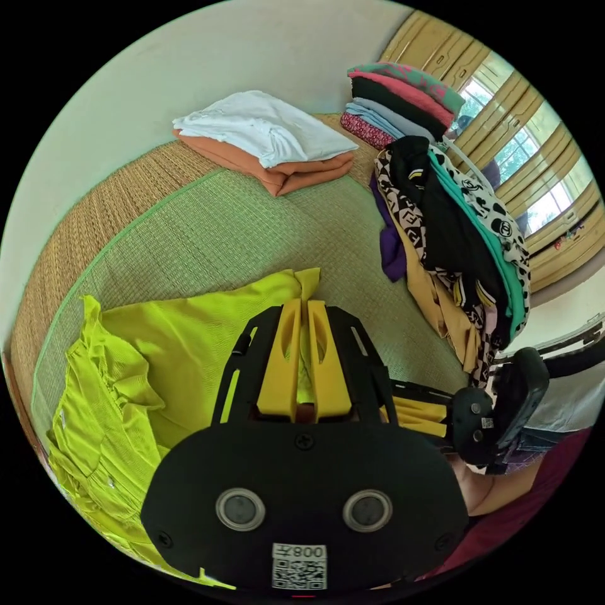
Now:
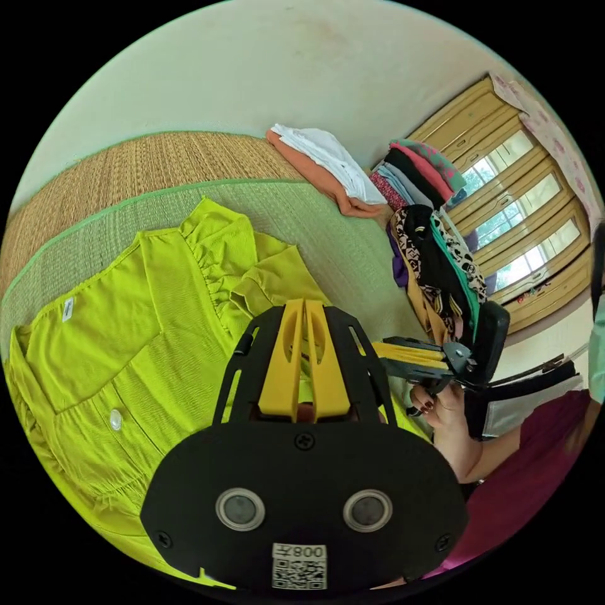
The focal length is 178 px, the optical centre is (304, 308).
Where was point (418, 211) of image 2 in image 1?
[408, 147]
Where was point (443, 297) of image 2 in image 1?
[466, 284]
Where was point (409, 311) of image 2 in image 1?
[412, 313]
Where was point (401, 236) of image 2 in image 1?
[388, 191]
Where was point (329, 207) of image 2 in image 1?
[253, 193]
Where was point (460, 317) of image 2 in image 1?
[494, 306]
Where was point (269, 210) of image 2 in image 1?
[156, 254]
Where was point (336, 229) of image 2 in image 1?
[262, 227]
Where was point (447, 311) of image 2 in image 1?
[474, 302]
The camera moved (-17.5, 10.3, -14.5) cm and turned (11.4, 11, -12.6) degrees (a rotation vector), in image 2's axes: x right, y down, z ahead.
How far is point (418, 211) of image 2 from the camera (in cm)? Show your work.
In image 1: (408, 147)
Lens distortion: too large to triangulate
Depth by eye ≈ 52.2 cm
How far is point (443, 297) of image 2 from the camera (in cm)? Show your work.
In image 1: (466, 284)
Lens distortion: too large to triangulate
Depth by eye ≈ 45.1 cm
